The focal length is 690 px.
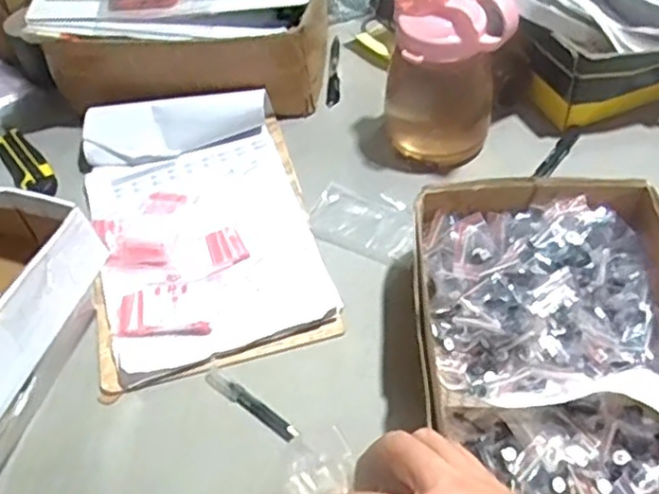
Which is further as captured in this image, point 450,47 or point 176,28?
point 176,28

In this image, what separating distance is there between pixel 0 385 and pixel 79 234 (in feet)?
0.43

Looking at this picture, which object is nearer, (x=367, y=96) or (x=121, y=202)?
(x=121, y=202)

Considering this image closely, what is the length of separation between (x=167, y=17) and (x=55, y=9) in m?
0.13

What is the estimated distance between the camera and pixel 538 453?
0.51 metres

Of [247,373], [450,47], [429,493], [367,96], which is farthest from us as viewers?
[367,96]

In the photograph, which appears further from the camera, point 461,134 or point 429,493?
point 461,134

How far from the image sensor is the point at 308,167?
2.566 ft

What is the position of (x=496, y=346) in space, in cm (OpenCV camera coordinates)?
(14.2, 8.5, 58.8)

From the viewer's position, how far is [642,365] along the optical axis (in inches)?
22.60

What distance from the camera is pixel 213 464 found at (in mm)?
559

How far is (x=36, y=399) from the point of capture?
606 millimetres

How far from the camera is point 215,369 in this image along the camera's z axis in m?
0.62

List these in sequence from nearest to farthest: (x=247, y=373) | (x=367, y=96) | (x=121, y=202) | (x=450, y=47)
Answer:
(x=247, y=373) → (x=450, y=47) → (x=121, y=202) → (x=367, y=96)

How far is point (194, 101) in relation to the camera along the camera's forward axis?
80.1cm

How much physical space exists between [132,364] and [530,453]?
34.2cm

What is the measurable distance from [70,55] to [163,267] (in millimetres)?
302

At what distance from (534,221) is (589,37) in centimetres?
28.5

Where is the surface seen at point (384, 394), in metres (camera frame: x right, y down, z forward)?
(0.048, 0.127, 0.598)

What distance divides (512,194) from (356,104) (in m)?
0.29

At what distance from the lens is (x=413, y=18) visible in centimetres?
68.1

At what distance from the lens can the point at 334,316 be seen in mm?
647

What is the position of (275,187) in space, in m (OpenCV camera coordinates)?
(-0.059, -0.064, 0.747)
